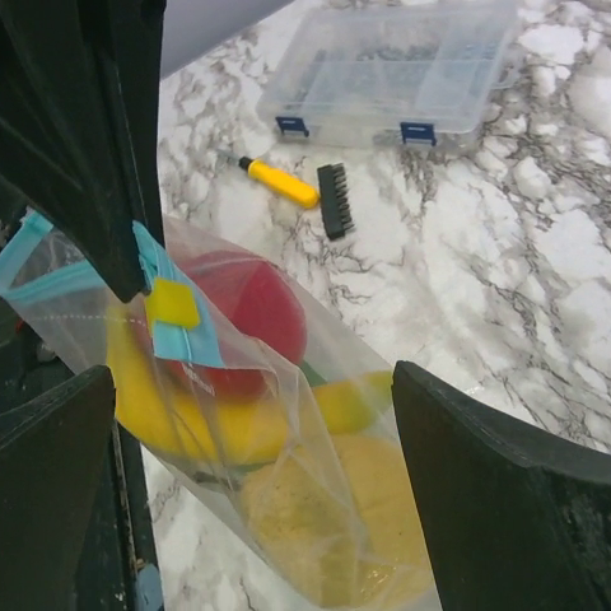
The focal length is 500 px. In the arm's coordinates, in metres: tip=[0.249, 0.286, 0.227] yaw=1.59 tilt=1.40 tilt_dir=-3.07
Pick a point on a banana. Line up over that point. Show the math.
Banana: at (154, 413)
Spot straight below the gripper: (377, 491)
Gap right in the picture ≈ -0.073 m
Gap up in the picture ≈ 0.015 m
Picture right, in the arm's axes = (cos(yaw), sin(yaw)) = (cos(1.59), sin(1.59)) = (-0.019, 1.000)
Picture up, in the arm's axes = (-sin(yaw), cos(yaw)) = (-1.000, -0.019)
Move = gap right × picture right + gap up × picture up = -0.073 × (-0.019, 1.000) + 0.015 × (-1.000, -0.019) = (-0.014, -0.073) m
Target = tip + move = (0.249, 0.286) + (-0.014, -0.073) = (0.235, 0.213) m
Length of the move = √((-0.014)² + (-0.073)²) = 0.074 m
Already lined up (within 0.02 m)? 0.074 ≥ 0.02, so no
